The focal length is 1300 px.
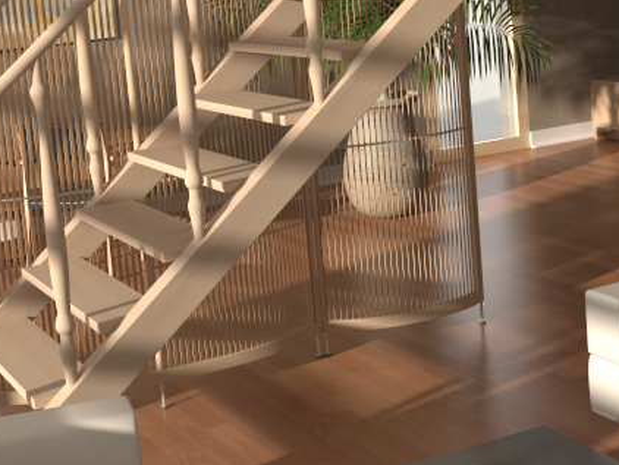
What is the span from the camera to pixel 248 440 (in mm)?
4584

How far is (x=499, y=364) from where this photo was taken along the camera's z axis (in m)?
5.14

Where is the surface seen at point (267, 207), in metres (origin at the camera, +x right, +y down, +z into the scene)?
(-0.12, -0.07, 3.79)

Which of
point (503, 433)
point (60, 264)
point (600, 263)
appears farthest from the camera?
point (600, 263)

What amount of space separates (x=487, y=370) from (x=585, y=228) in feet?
7.65

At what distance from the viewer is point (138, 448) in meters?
3.28

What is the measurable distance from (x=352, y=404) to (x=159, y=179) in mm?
1092

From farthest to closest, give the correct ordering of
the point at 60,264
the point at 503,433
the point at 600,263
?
1. the point at 600,263
2. the point at 503,433
3. the point at 60,264

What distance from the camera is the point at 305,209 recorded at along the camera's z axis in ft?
17.2

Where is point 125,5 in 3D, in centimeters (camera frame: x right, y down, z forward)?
(-66, -82, 462)

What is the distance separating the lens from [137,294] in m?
3.99

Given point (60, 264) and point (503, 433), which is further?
point (503, 433)

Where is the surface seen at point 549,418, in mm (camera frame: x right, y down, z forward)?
(822, 635, 4559)

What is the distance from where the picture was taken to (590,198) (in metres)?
7.90

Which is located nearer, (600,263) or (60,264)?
(60,264)

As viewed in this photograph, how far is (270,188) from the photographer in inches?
149

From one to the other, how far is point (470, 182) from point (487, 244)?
1.55m

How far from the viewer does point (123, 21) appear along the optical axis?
463cm

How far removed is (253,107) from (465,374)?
1.55 m

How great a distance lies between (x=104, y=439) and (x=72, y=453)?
3.3 inches

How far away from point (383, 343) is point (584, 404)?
3.52 feet

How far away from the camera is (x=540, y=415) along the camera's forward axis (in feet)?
15.1
